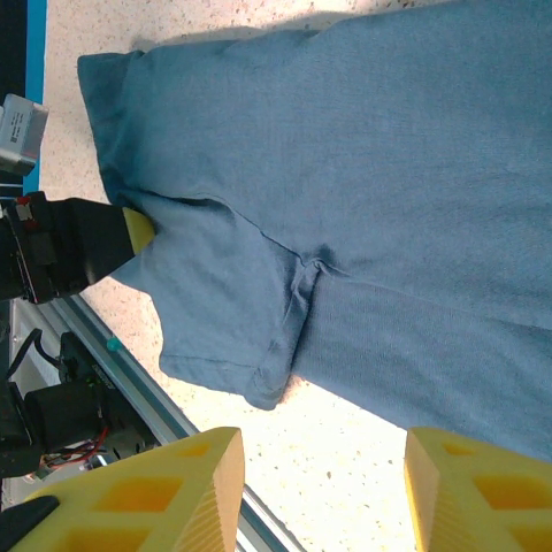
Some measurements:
Relative to the jaws and in their own frame, the blue cloth at <419, 207> is 1.8 inches right, 0.4 inches up and 5.4 inches forward.
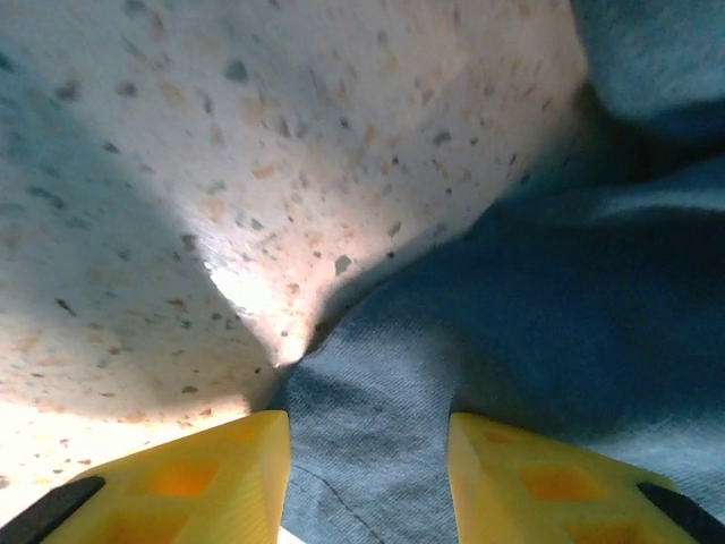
Relative to the jaws and in their own frame, the blue cloth at <568, 323> is 1.4 inches right, 1.1 inches up and 0.1 inches back.
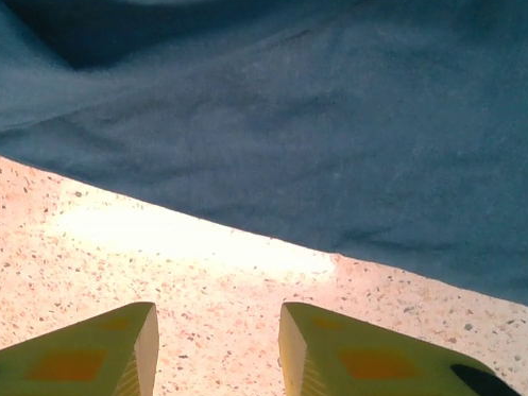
Relative to the jaws and in their own frame, the cloth at <320, 79> is 1.7 inches right, 1.1 inches up and 4.1 inches forward.
